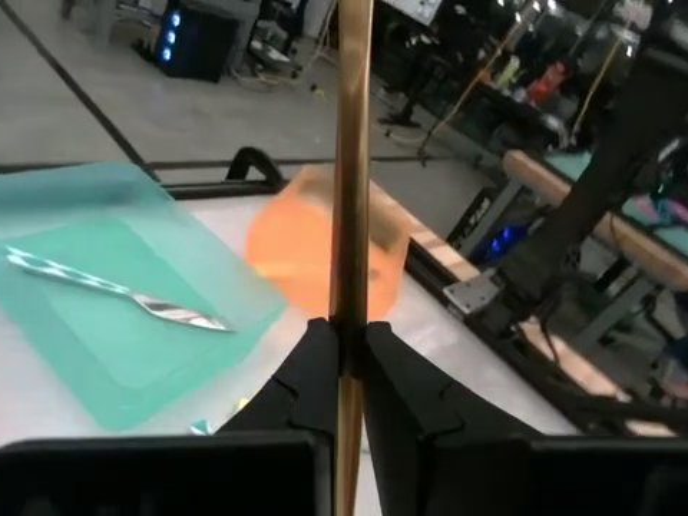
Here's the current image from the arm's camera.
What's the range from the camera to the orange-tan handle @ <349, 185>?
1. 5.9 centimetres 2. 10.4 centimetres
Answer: 2
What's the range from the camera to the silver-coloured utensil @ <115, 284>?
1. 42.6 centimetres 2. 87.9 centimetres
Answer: 1
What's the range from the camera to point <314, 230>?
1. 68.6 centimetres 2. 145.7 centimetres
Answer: 1
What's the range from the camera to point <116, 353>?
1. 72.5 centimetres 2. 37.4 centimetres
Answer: 2
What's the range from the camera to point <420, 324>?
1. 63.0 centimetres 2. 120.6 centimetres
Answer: 1
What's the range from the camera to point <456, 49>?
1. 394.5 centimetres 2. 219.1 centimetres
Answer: 1
